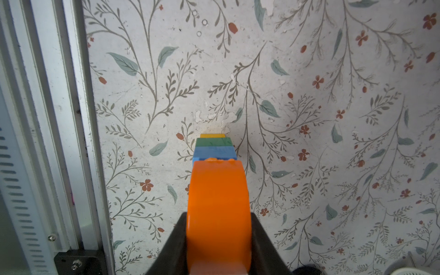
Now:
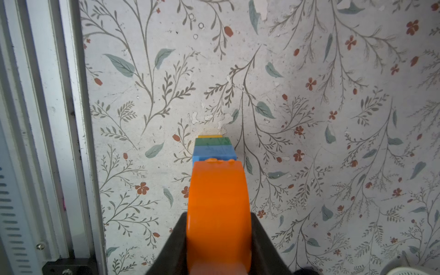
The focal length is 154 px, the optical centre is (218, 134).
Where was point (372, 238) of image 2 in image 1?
[377, 238]
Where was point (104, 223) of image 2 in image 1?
[111, 218]
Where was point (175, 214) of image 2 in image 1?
[179, 210]
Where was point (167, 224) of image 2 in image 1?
[171, 220]
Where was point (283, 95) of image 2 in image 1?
[289, 94]
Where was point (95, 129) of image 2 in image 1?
[101, 127]
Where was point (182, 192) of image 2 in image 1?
[186, 189]
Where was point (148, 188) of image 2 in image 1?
[152, 185]
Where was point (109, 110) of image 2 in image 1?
[113, 108]
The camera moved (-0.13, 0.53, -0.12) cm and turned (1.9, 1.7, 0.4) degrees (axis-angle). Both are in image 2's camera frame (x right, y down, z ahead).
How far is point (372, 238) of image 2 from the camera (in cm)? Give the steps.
In image 1: (377, 238)
Lens distortion: small, but non-square pixels can throw off triangulation
Depth ~ 28.9 cm
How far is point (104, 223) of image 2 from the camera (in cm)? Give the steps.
In image 1: (111, 218)
Lens distortion: small, but non-square pixels can throw off triangulation
Depth ~ 22.8 cm
